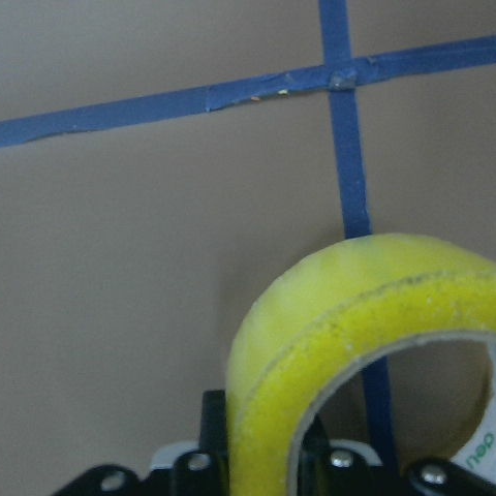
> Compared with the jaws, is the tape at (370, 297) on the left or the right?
To bring the tool in line with the tape at (370, 297), nudge it right.
